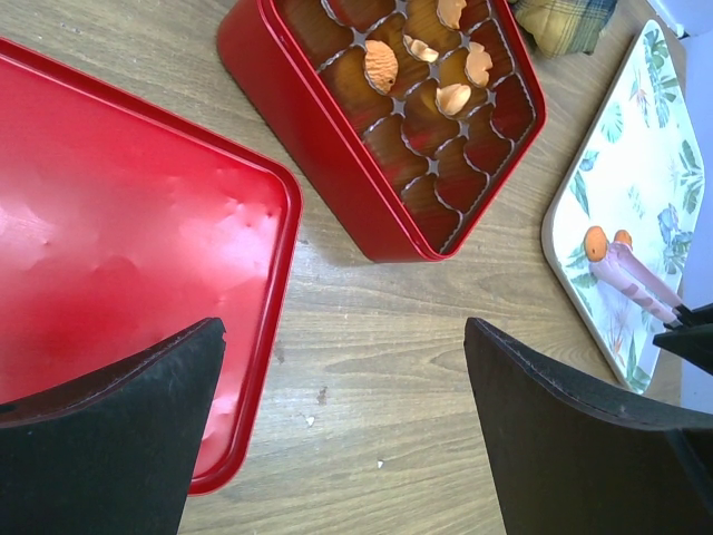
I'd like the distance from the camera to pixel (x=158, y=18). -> Its depth is about 0.225 metres.
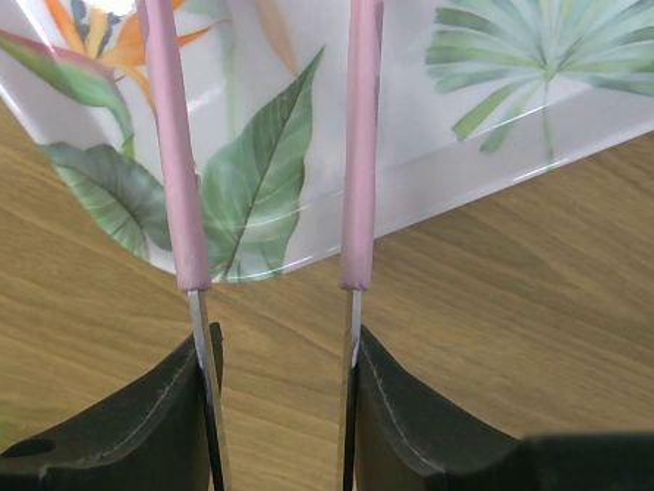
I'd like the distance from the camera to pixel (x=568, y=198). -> Its depth is about 0.191 metres.
